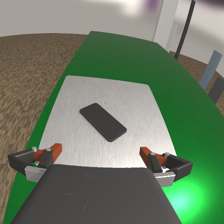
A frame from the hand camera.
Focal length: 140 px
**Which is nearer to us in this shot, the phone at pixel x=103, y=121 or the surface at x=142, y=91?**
the phone at pixel x=103, y=121

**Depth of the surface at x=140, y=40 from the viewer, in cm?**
about 139.8 cm

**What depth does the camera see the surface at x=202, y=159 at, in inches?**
about 13.9 in

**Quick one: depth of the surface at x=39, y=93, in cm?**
about 150.0 cm

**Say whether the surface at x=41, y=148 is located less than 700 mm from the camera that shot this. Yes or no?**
yes

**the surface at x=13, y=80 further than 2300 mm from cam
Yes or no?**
no

